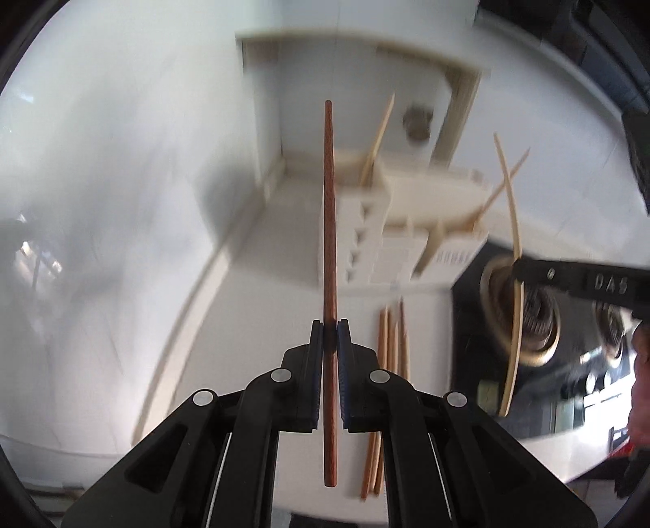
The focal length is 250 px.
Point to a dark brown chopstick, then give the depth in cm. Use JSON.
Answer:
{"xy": [329, 227], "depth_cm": 12.9}

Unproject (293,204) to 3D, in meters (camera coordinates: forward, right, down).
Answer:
(0.436, -0.061, -0.116)

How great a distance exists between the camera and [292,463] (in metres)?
0.206

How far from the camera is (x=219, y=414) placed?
6.2 centimetres

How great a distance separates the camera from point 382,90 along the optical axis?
326 mm

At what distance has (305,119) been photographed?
0.403 metres

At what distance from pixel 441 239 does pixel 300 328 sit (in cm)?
20.5

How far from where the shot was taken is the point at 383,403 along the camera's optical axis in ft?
0.221

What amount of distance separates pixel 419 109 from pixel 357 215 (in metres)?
0.269

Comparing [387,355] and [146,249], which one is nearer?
[146,249]

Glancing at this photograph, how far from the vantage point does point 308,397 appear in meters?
0.071

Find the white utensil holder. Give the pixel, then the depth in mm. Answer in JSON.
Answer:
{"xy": [389, 244], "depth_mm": 273}

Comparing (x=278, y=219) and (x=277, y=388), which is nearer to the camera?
(x=277, y=388)

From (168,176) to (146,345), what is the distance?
0.553 feet

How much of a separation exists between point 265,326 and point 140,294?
0.160 meters

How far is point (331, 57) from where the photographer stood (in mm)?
294

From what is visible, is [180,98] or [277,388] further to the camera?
[180,98]

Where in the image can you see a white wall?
[122,162]

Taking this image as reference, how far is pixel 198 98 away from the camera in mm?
181

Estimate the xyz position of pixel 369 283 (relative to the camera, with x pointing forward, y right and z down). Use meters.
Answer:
(0.333, 0.057, 0.020)
